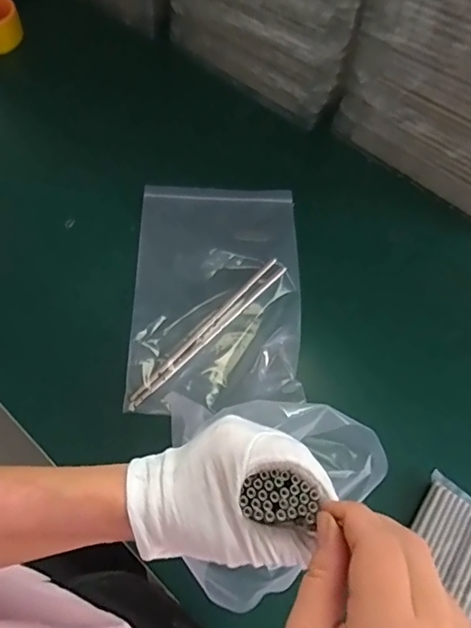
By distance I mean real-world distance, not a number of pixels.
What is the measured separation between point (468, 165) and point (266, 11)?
0.30 metres

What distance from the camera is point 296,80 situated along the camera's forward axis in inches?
24.82

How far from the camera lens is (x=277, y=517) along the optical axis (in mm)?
288

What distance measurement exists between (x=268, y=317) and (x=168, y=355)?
0.410 ft

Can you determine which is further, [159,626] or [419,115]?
[419,115]

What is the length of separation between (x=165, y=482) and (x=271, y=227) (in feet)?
1.31

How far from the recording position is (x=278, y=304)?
23.30 inches

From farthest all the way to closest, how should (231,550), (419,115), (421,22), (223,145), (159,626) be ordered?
(223,145)
(419,115)
(421,22)
(159,626)
(231,550)

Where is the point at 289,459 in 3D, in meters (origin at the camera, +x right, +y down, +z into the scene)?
(0.028, 0.080, 0.291)

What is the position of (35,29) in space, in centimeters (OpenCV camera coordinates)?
(-34.8, -49.3, 76.9)

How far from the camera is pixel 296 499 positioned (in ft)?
0.95

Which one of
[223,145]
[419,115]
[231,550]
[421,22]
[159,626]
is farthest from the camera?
[223,145]

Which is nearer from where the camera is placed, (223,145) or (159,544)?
(159,544)

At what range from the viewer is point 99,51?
81.6 centimetres

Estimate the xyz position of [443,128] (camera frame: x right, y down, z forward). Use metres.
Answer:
(0.235, -0.214, 0.567)

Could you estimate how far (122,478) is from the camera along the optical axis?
316 mm

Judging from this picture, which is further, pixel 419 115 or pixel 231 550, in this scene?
pixel 419 115

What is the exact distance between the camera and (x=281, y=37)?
0.59 meters

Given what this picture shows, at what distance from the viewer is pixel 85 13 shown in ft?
2.52

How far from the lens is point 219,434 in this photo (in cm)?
30.3

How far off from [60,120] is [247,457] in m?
0.85

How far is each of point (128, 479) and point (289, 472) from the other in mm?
97

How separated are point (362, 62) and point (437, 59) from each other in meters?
0.09
